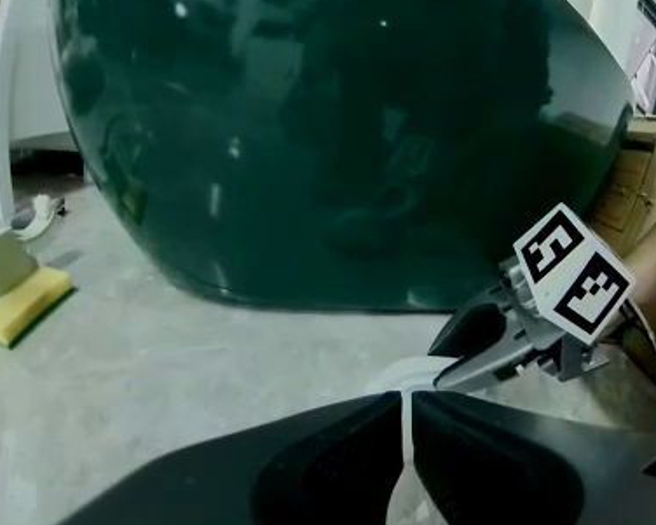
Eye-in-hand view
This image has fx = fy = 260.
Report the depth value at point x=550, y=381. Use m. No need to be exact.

0.32 m

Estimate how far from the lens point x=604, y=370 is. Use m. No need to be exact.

0.33 m

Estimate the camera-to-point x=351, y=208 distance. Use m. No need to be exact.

0.31 m

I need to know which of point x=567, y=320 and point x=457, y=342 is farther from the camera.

point x=457, y=342

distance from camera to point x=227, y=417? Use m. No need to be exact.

0.25 m

